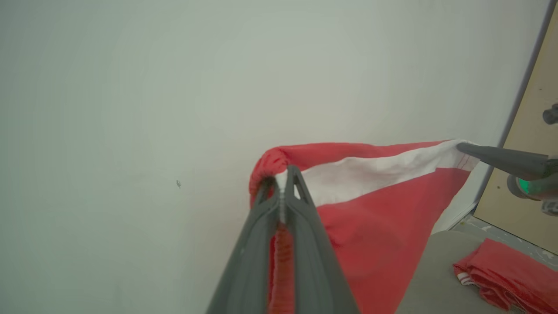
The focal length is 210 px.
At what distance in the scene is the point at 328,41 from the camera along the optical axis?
0.987 feet

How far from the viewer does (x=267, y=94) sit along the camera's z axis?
280 mm

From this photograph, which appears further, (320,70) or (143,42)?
(320,70)

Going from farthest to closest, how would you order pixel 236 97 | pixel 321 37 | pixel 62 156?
pixel 321 37, pixel 236 97, pixel 62 156

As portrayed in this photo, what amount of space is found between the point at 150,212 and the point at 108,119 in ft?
0.365

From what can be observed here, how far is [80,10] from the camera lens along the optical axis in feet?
0.543

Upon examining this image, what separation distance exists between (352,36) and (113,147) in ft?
1.165

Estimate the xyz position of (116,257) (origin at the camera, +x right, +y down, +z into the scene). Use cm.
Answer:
(-19.0, 10.7, 23.5)

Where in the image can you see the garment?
(374,218)

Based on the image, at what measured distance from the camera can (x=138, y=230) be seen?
242 millimetres

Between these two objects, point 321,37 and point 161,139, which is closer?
point 161,139

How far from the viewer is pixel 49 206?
189mm

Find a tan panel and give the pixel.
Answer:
(536,130)

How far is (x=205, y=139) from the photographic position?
256 millimetres

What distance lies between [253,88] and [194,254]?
0.242 metres

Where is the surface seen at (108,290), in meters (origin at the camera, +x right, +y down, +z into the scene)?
(-0.205, 0.150, 0.238)

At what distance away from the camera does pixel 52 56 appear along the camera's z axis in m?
0.163

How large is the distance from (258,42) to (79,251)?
1.020 ft

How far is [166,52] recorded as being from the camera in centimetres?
20.5
